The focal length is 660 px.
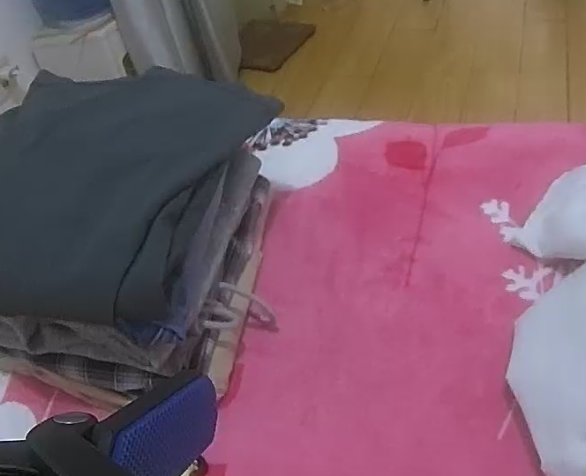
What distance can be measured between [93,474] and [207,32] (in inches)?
62.25

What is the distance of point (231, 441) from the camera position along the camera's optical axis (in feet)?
1.577

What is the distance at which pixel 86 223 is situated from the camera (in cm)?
42.5

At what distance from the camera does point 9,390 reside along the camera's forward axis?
546mm

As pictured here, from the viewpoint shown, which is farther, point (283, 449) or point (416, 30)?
point (416, 30)

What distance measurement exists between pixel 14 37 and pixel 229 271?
1141 millimetres

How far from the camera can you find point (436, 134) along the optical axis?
0.662m

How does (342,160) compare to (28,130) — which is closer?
(28,130)

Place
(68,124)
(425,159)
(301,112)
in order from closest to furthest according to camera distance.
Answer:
(68,124) → (425,159) → (301,112)

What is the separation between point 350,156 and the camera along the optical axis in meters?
0.665

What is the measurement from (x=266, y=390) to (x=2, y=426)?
239mm

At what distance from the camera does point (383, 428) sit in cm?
46.2

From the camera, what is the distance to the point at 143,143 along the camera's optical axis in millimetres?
476

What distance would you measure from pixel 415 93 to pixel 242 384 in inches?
46.50

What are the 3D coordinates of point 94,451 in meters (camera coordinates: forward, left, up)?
(0.093, 0.031, -0.031)

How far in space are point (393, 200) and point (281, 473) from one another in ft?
0.906

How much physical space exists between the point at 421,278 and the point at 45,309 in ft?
0.982

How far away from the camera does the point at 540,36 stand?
1.648 m

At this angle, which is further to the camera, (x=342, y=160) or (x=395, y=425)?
(x=342, y=160)

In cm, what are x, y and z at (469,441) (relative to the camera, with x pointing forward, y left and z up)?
(43.9, -12.0, -14.4)

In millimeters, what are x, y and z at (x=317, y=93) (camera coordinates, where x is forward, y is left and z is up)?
(1628, -55, 357)

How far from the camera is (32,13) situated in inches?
56.09

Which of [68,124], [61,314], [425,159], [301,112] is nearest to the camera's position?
[61,314]
